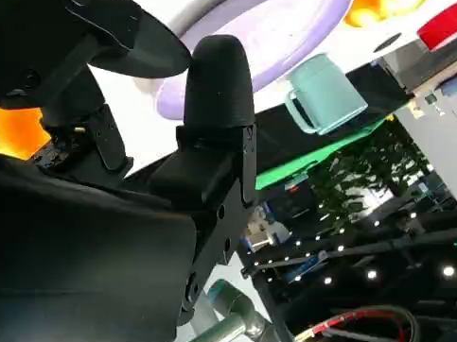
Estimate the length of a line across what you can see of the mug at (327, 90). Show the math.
Real span ≈ 9.4 cm
Edges: (293, 118), (346, 76)
Span in the image = √((346 − 293)² + (118 − 76)²) = 68 px
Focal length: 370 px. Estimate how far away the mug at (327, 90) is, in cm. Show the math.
Depth = focal length × real span / span in the image = 370 × 9.4 / 68 = 51.1 cm
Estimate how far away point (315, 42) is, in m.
0.382
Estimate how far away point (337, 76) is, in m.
0.514
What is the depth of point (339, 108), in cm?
49.3
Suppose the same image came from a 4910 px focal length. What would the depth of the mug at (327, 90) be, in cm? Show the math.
Depth = focal length × real span / span in the image = 4910 × 9.4 / 68 = 678.7 cm
